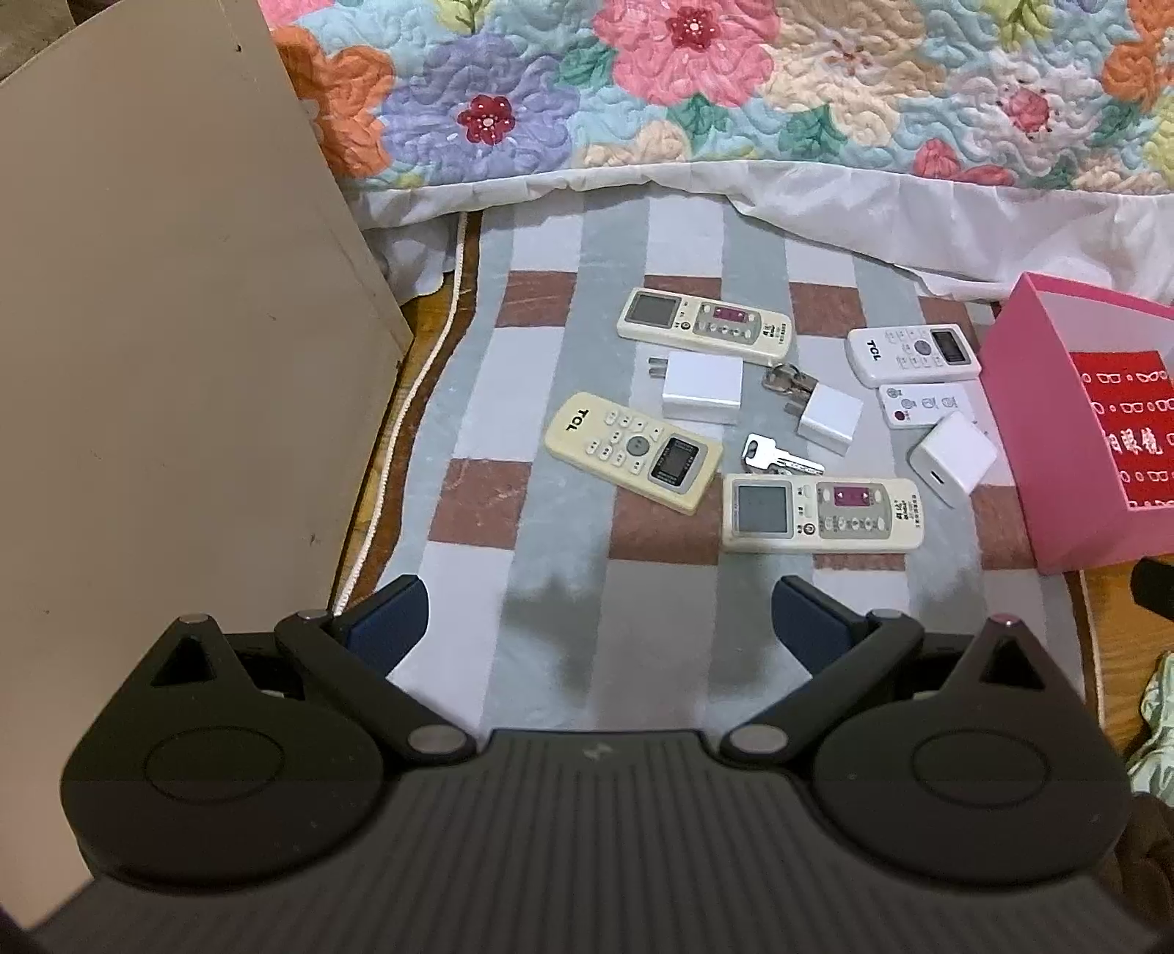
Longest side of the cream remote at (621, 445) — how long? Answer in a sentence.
At its longest, the cream remote at (621, 445) measures roughly 12.4 centimeters.
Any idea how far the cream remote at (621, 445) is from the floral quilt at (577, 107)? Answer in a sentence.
The distance of the cream remote at (621, 445) from the floral quilt at (577, 107) is about 29.8 centimeters.
